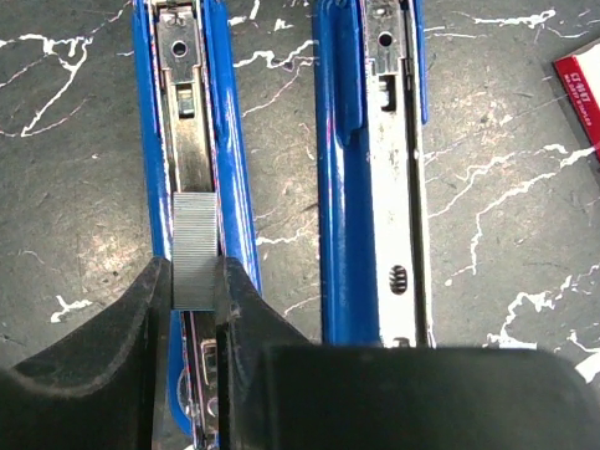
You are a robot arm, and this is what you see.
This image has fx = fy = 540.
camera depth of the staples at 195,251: 14.7 centimetres
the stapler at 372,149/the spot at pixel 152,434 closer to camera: the spot at pixel 152,434
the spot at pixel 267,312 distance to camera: 10.1 centimetres
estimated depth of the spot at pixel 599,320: 20.6 centimetres
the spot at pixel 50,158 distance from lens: 17.7 centimetres
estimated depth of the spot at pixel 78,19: 17.4 centimetres
